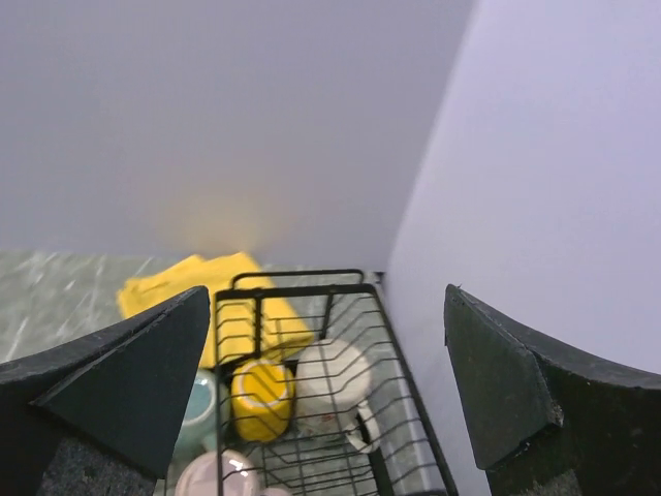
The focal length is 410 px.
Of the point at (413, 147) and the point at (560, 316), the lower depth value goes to the point at (560, 316).
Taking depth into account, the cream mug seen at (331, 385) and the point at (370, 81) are 18.5 in apart.
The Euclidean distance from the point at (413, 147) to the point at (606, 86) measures 15.0 in.
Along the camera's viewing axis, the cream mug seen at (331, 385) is 20.9 in out.
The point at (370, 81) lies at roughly 25.7 in from the camera.
